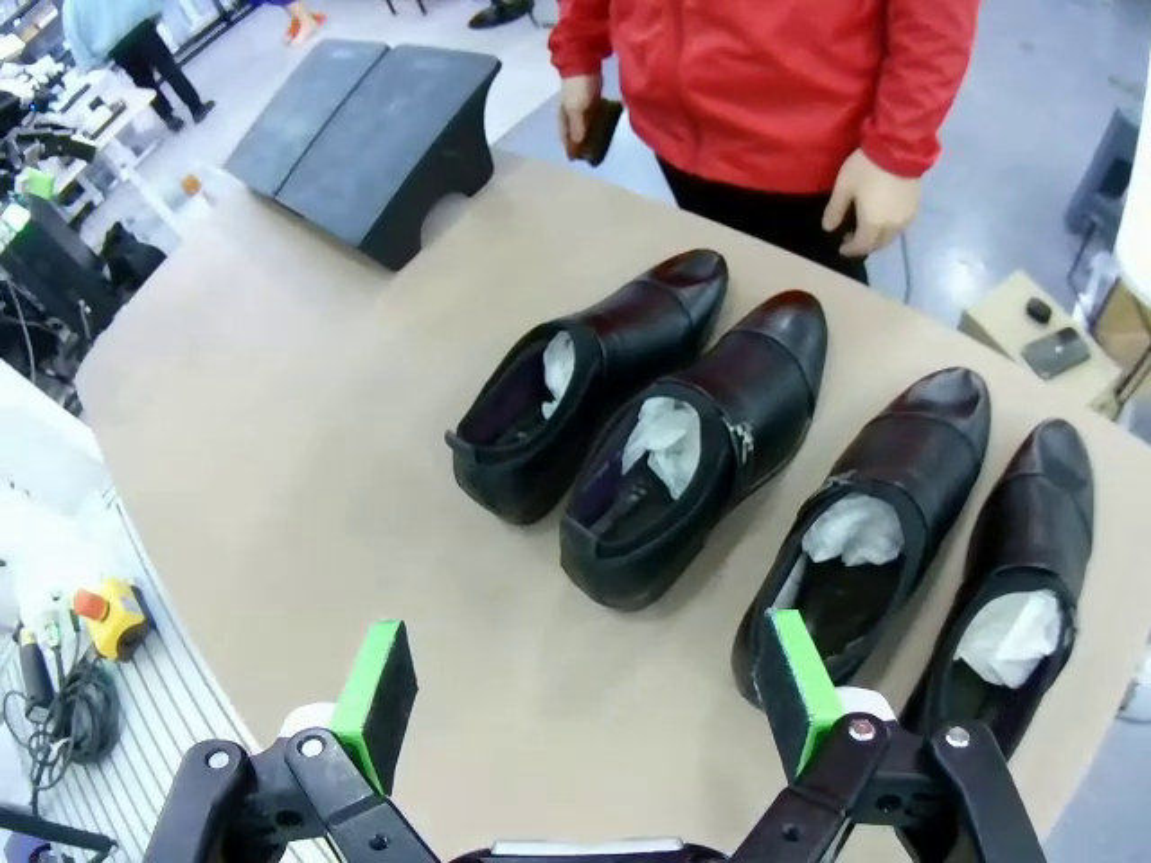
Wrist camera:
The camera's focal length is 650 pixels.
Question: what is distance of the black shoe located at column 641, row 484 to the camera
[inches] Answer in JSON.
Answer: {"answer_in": 16.9}

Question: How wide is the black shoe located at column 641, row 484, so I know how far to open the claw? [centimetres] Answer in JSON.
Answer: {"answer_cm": 9.4}

